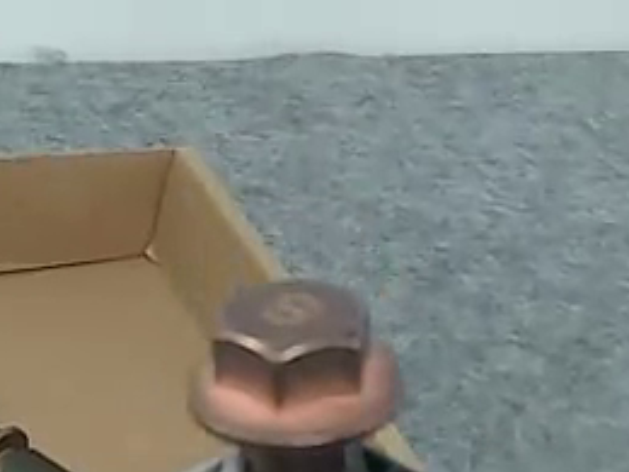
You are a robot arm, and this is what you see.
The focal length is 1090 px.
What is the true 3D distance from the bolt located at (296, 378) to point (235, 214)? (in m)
About 0.248 meters apart.
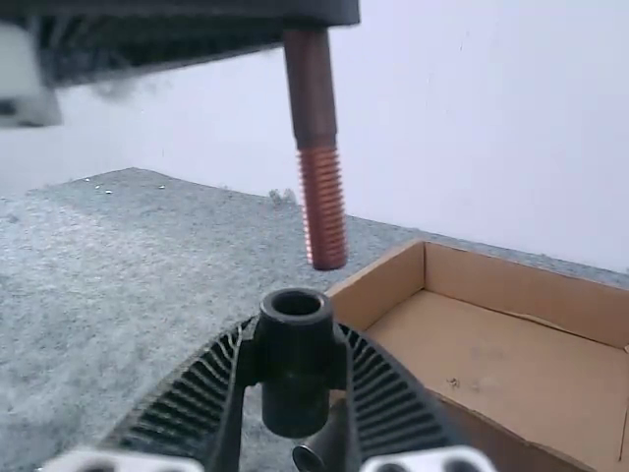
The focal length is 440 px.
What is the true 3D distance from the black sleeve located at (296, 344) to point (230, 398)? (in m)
About 0.022 meters apart.
